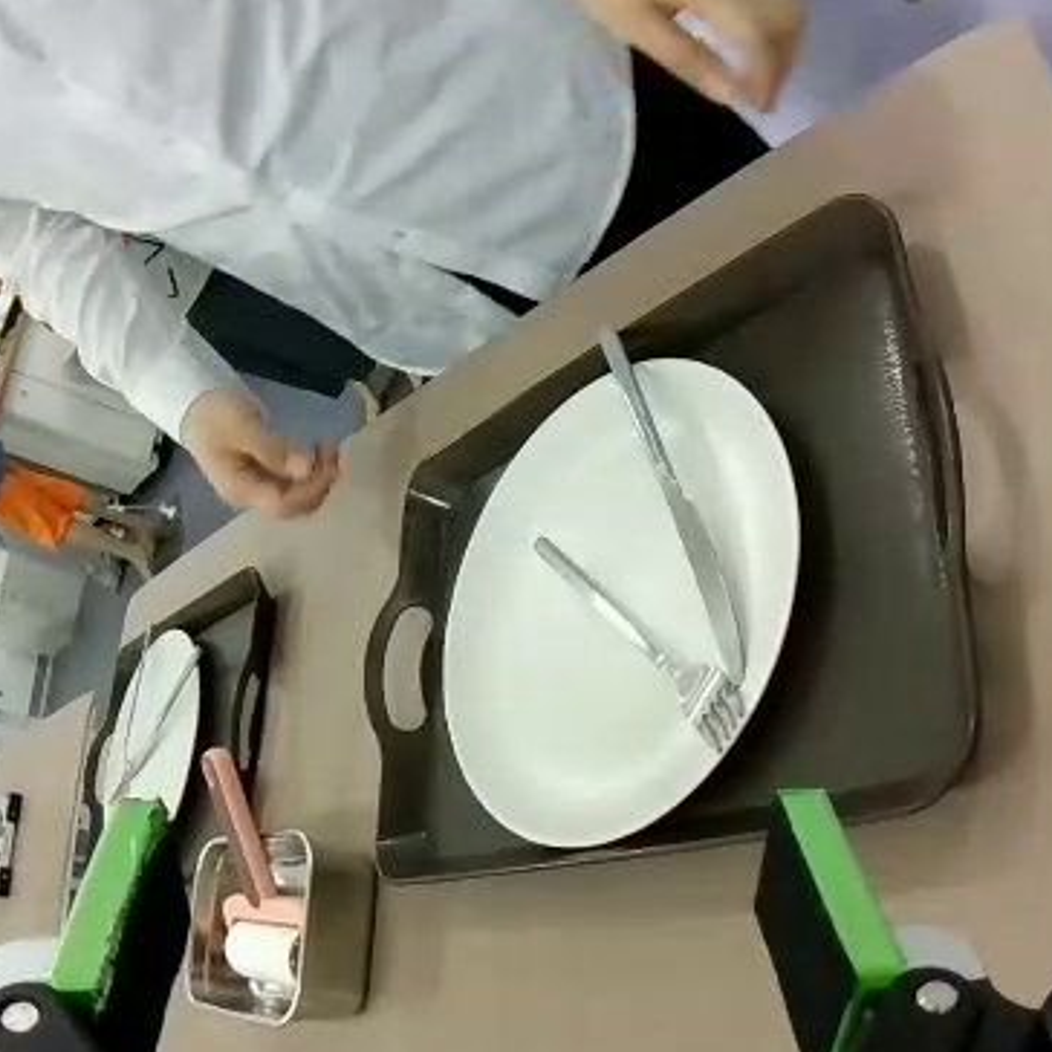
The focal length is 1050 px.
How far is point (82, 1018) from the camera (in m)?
0.094
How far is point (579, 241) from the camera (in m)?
0.779
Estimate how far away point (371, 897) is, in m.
0.651
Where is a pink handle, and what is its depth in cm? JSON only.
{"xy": [218, 767], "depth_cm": 67.5}
